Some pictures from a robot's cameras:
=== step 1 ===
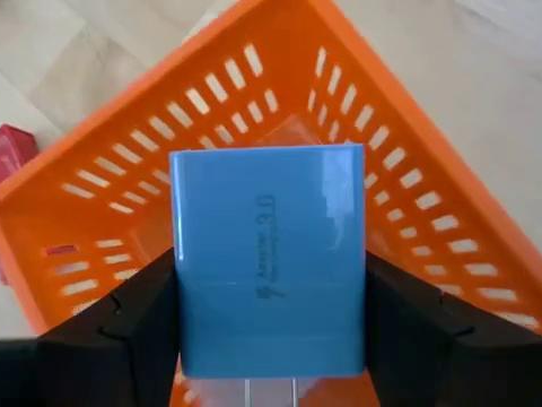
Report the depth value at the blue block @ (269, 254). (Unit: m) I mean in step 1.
0.079 m
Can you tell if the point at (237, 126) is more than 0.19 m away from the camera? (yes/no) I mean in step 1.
No
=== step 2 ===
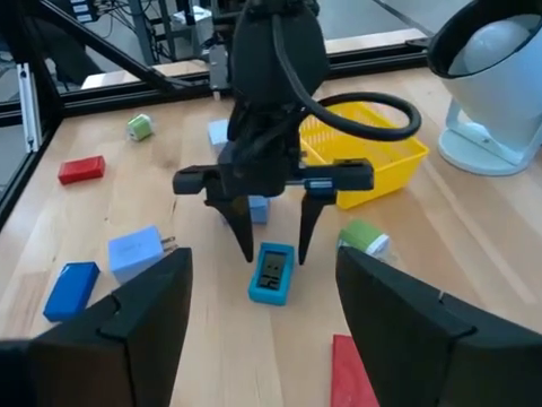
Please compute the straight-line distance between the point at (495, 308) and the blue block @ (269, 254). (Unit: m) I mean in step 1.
0.072 m
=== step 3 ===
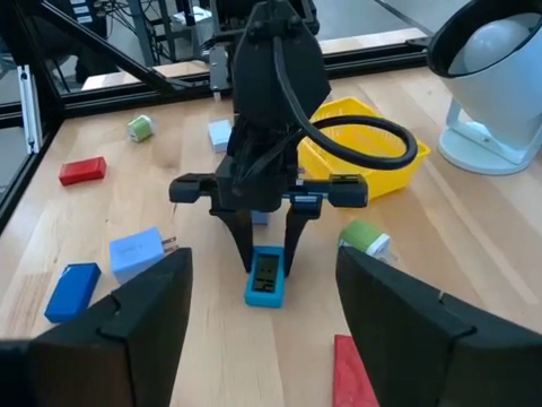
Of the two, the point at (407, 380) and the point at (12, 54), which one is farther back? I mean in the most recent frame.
The point at (12, 54)
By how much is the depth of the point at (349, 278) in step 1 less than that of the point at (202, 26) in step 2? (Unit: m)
2.918 m
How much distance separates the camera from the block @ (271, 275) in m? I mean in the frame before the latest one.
0.356 m
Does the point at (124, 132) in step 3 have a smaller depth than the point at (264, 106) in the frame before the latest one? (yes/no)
No
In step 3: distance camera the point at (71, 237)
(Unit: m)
0.427 m
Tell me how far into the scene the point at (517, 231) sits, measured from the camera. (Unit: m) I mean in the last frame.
0.400 m
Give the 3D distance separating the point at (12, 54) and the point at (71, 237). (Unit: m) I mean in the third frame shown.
0.369 m
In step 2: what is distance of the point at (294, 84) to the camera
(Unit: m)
0.233 m
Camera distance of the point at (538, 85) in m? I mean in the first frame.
0.137 m
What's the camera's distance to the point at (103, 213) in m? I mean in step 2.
0.455 m
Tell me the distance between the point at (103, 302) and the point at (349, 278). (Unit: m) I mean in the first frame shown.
0.051 m
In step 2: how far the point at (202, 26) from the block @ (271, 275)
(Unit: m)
3.114 m
